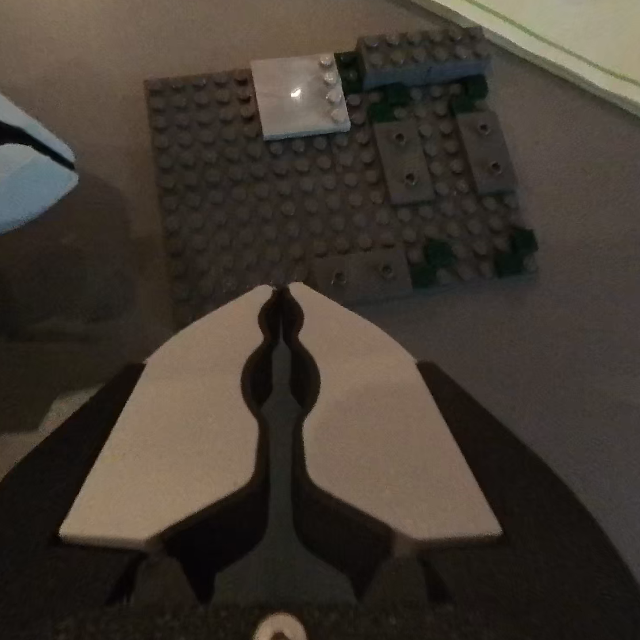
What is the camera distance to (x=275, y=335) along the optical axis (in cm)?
12.2

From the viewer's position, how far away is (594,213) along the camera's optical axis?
7.24 inches

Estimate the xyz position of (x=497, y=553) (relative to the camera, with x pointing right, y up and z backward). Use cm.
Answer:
(2.3, -3.1, -6.5)

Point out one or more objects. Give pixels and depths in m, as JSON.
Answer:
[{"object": "grey tile", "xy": [361, 272], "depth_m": 0.158}]

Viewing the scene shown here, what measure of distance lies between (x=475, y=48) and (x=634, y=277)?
0.334 feet

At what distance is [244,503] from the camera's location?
69mm

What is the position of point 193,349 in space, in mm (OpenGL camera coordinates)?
(-28, -6, -97)

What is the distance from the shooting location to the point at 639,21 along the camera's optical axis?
0.206 meters

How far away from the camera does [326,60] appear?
0.571 feet

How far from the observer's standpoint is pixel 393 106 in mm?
178

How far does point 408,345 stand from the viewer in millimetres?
161

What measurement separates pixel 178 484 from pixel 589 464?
0.144m

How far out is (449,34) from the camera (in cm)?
17.8

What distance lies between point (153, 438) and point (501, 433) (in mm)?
59
